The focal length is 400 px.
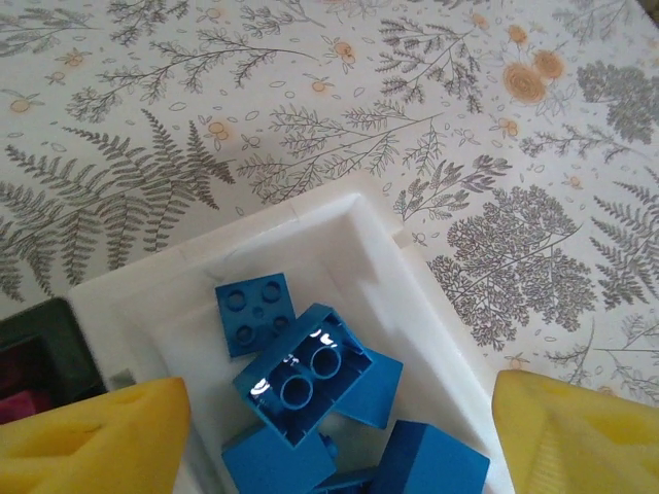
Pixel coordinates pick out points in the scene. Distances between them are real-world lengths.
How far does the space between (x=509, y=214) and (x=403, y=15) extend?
184 millimetres

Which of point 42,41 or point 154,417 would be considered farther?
point 42,41

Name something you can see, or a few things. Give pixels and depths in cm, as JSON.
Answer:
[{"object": "blue bricks", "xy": [304, 380], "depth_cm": 15.7}, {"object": "white tray", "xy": [349, 221], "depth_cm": 17.8}]

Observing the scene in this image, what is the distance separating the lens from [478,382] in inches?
6.07

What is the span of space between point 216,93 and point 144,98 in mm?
43

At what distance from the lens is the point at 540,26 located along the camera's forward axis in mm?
367

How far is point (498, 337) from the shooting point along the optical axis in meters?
0.25

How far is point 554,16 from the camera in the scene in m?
0.38

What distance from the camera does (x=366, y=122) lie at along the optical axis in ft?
0.92

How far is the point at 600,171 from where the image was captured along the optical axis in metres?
0.32

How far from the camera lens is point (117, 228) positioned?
0.703 feet

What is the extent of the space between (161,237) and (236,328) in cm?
8.2

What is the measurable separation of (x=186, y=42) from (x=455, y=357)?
0.26 meters

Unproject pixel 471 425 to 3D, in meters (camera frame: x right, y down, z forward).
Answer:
(0.059, 0.076, 0.171)

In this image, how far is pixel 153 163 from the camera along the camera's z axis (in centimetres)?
23.2

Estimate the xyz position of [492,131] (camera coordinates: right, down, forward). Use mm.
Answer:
(123, -89, 306)

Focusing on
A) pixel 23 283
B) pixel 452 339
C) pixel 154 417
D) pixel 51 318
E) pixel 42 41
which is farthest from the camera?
pixel 42 41

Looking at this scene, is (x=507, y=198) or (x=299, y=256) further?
(x=507, y=198)
